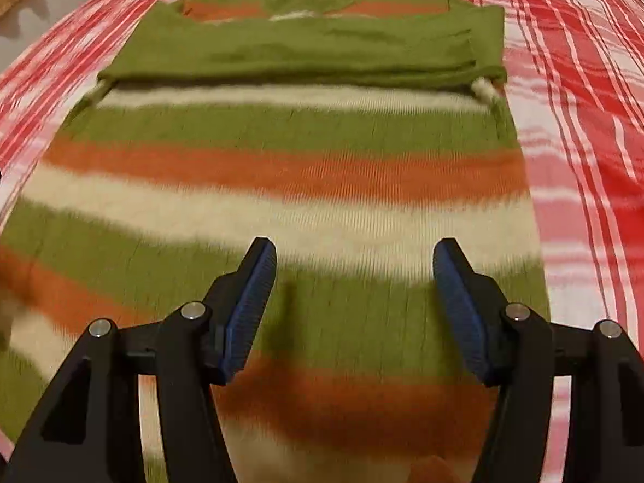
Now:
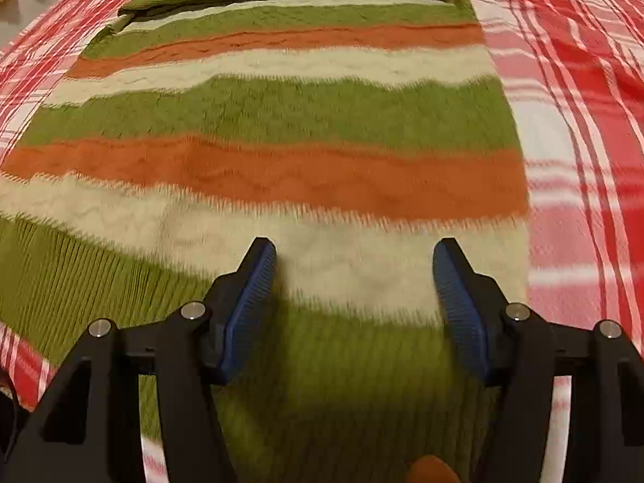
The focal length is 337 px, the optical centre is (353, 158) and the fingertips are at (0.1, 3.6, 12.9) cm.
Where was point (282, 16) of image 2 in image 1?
[275, 120]
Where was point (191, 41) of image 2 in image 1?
[171, 151]
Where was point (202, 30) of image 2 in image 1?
[185, 130]
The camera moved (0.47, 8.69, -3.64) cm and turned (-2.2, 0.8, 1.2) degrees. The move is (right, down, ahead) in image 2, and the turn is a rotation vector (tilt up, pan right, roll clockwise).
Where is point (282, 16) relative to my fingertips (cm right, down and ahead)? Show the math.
Same point in image 1: (275, 120)
Lens distortion: too large to triangulate
Depth ≈ 25.5 cm
Right of the camera ≈ -5.8 cm
Down from the camera ≈ -11.6 cm
Offset = (right, down, depth) − fingertips = (-5.8, -11.6, 25.5) − (0.1, 3.6, 12.9) = (-5.9, -15.2, 12.6) cm
Between the fingers? no
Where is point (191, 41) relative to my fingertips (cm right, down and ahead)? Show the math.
Same point in image 1: (171, 151)
Lens distortion: too large to triangulate
Depth ≈ 24.9 cm
Right of the camera ≈ -13.7 cm
Down from the camera ≈ -9.9 cm
Offset = (right, down, depth) − fingertips = (-13.7, -9.9, 24.9) − (0.1, 3.6, 12.9) = (-13.8, -13.5, 12.0) cm
Between the fingers? no
